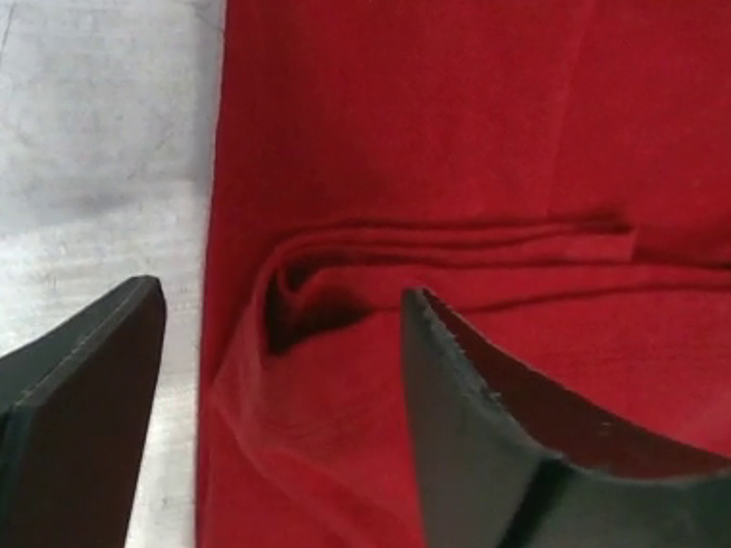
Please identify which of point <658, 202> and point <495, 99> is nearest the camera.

Point <495, 99>.

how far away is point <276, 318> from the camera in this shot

0.185 meters.

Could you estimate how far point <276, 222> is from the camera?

0.176 meters.

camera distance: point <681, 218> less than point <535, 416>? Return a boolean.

False

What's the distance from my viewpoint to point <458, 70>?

0.171 meters.

